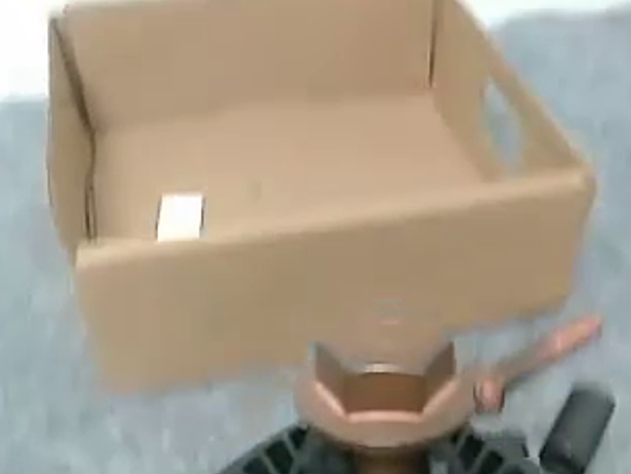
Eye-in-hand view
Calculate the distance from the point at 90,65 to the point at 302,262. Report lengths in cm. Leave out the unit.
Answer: 17.7
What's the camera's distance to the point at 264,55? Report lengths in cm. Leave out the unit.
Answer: 45.1
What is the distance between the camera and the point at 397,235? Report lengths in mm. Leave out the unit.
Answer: 311
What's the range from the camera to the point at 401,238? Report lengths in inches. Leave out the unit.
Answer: 12.3
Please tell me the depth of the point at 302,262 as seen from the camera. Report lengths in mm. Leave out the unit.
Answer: 308
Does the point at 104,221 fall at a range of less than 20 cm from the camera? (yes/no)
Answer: No
